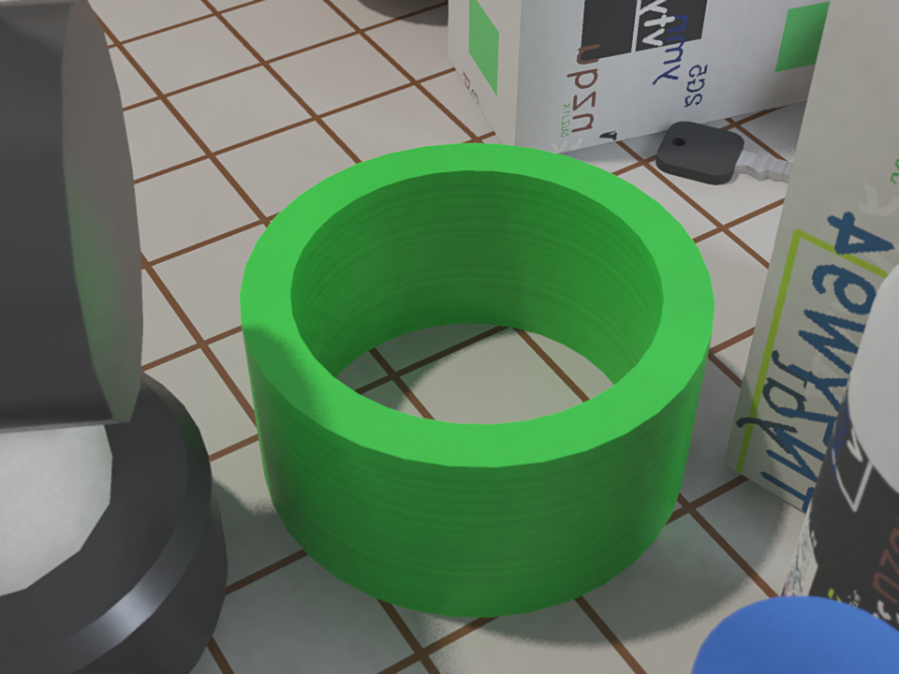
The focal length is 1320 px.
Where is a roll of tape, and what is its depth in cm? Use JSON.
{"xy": [466, 482], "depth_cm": 24.0}
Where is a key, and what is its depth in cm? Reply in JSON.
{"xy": [713, 155], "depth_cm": 37.5}
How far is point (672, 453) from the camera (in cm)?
26.5
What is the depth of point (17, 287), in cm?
17.5
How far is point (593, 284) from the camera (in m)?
0.306
